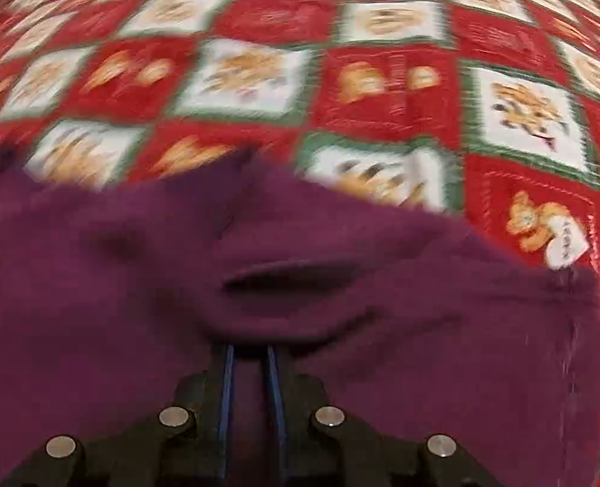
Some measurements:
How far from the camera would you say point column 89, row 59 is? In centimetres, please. approx. 25 centimetres
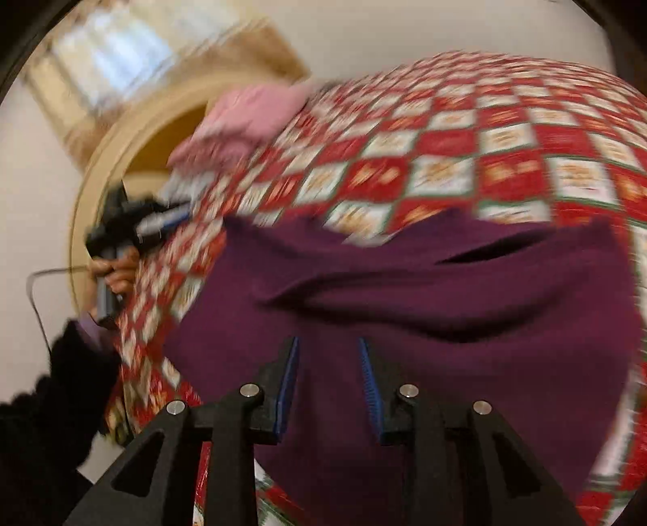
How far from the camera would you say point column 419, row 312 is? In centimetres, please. approx. 16 centimetres
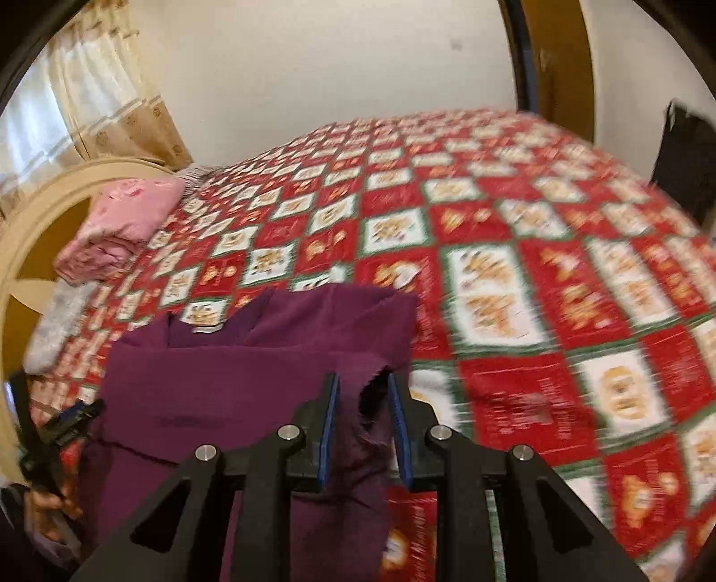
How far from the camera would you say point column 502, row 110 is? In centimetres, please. approx. 75 centimetres
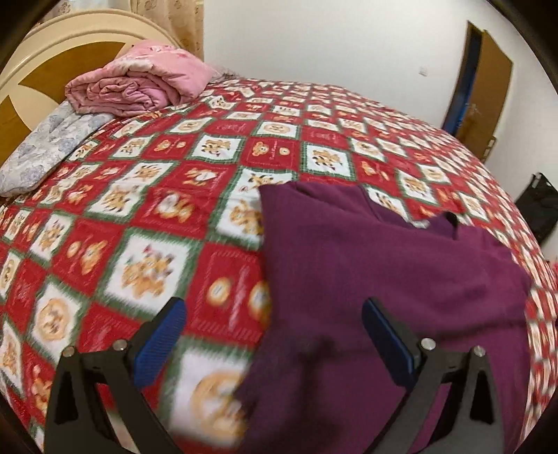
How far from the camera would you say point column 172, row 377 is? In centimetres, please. approx. 12 centimetres
